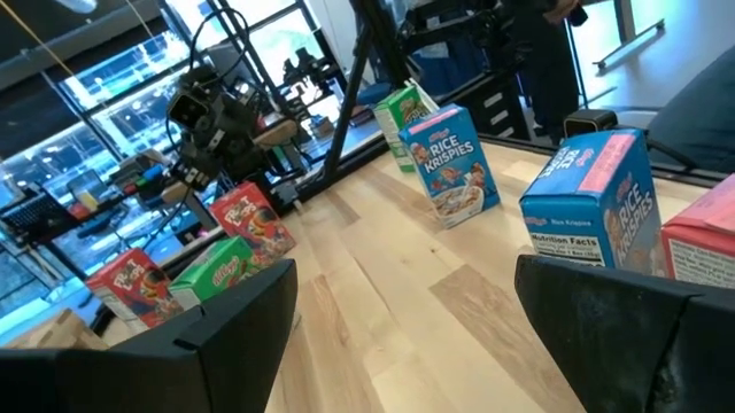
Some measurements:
Is the target, the green cereal box at x=223, y=265, left or right of where the fingers are? Use a full sentence.
Aligning the TCP with the green cereal box at x=223, y=265 requires a shift to the left.
Still short of the green cereal box at x=223, y=265 after the jaws advance 40cm straight ahead? True or false?
False.
